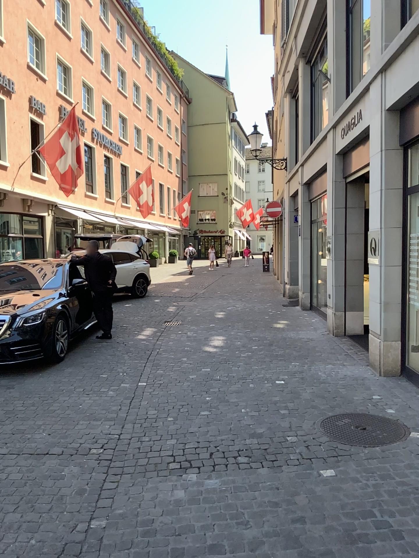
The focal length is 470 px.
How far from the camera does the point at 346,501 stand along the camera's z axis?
2.85m

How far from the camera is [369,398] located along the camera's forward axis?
464 centimetres

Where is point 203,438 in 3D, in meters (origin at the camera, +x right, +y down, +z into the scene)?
(-0.06, 1.33, 3.84)

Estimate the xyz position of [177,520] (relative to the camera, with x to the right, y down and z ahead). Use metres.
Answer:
(-0.20, 1.42, 2.71)

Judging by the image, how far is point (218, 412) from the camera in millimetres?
4414

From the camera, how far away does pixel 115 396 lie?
16.0ft

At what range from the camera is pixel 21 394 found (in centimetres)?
491

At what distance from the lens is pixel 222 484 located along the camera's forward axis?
10.2ft

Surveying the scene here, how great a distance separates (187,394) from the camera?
16.1 feet

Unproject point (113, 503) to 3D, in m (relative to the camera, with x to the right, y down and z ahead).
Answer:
(-0.61, 1.42, 2.91)

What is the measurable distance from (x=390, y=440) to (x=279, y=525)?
1475 mm

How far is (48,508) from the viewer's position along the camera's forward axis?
9.42 feet

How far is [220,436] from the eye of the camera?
388 centimetres

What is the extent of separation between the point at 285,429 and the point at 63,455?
1.82 metres
